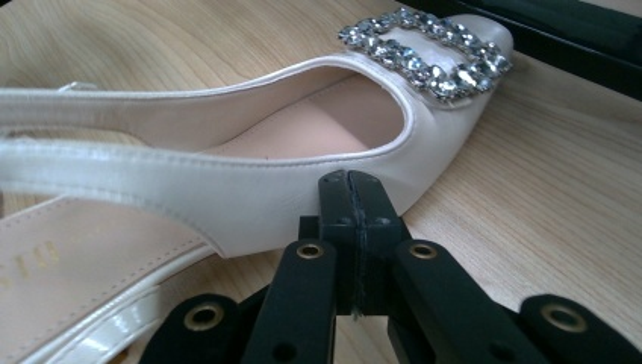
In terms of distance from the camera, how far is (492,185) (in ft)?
0.422

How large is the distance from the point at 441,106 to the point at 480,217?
4.9 cm

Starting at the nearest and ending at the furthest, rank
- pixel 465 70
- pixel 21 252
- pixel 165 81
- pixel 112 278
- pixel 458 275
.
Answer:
pixel 458 275, pixel 465 70, pixel 112 278, pixel 21 252, pixel 165 81

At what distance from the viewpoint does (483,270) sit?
0.114m

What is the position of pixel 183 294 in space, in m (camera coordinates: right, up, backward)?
(-0.050, -0.042, -0.121)

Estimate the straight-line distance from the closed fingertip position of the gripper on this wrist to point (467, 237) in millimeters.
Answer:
48

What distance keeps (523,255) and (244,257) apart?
0.341 feet

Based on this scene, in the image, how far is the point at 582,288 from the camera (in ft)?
0.346

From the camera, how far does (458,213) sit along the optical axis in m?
0.126

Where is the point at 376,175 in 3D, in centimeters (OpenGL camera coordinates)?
(1.8, 0.2, -10.4)

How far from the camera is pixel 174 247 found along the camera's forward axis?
5.30 inches

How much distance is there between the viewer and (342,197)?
0.087m

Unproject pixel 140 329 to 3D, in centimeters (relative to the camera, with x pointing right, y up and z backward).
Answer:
(-6.3, -5.2, -11.4)

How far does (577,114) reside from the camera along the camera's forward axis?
136 millimetres

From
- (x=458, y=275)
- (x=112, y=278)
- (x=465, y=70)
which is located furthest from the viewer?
(x=112, y=278)

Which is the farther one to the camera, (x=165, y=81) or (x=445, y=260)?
(x=165, y=81)

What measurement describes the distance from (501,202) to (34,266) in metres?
0.207

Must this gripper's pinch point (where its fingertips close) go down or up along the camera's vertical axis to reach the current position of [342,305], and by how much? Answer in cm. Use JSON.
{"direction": "down", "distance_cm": 2.3}

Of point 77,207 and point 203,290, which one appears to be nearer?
point 203,290

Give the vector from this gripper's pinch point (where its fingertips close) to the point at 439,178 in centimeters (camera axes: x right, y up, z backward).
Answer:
(4.0, 0.8, -2.3)

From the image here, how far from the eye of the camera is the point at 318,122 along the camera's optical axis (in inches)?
6.46

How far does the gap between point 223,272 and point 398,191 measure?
0.076 meters

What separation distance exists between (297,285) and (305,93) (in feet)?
0.420

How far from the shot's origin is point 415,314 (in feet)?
0.198

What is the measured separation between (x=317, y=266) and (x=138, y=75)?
0.212m

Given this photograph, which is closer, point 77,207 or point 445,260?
point 445,260

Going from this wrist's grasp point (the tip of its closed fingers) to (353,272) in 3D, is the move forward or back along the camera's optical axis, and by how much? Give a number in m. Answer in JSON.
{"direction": "back", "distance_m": 0.034}
